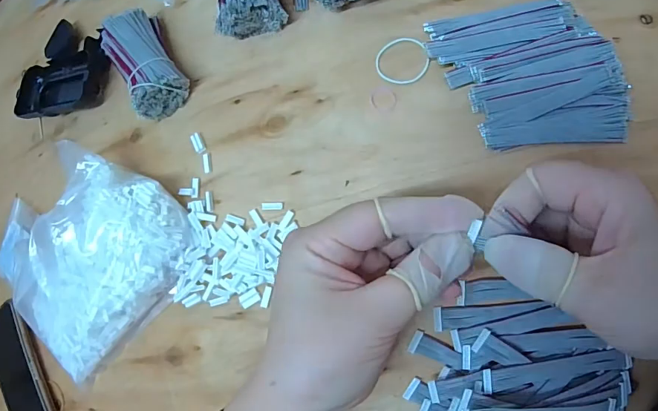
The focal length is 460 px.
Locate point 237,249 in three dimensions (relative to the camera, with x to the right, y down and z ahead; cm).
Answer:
(-5.7, 2.7, 28.2)

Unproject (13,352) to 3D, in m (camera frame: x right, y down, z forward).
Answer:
(-0.292, 0.126, 0.331)

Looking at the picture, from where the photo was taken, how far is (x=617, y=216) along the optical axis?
5.85 inches

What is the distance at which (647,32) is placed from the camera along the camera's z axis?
0.733 feet

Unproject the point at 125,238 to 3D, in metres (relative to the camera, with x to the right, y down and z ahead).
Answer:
(-0.130, 0.019, 0.273)

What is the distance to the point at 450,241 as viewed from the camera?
186 mm

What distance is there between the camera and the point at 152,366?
0.983ft

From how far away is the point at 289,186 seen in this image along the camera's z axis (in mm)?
283

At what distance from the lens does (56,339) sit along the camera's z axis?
0.940ft

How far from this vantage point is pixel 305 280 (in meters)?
0.19

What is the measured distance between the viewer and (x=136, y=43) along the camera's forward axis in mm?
298

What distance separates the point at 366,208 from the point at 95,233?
183 millimetres

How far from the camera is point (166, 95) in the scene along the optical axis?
0.30 metres
